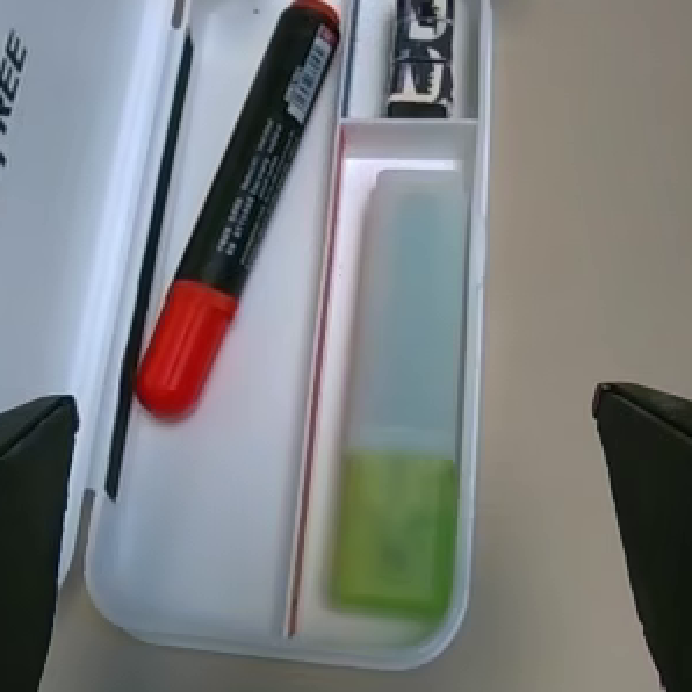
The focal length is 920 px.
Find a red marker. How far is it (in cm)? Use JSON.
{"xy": [224, 247], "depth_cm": 23.1}
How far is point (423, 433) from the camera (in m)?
0.212
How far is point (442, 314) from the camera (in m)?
0.228
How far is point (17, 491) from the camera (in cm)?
10.2
